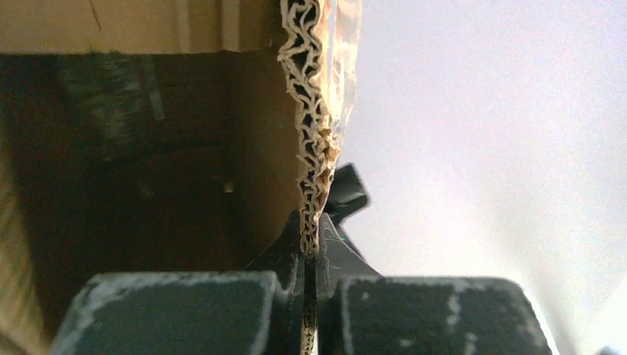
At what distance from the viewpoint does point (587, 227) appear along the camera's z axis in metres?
0.699

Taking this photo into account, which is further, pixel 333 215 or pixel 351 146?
pixel 351 146

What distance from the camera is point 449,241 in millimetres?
754

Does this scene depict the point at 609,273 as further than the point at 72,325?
Yes

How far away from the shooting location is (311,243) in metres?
0.101

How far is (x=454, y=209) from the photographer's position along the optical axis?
0.727m

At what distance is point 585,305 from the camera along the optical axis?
29.77 inches

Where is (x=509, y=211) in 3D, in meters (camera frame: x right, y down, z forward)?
(0.437, 0.076, 0.710)

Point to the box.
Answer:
[148,170]

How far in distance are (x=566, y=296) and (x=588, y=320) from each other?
0.090 m

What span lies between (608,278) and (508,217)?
282 millimetres

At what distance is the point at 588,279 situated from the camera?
73.6 centimetres

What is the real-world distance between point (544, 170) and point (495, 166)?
10.0cm

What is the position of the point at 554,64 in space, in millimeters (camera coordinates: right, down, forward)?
(463, -220, 608)

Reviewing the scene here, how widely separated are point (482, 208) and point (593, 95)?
30.1 centimetres

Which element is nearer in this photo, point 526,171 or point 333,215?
point 333,215

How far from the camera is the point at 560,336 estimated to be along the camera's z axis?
79.0cm

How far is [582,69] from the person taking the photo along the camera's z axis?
1.985ft
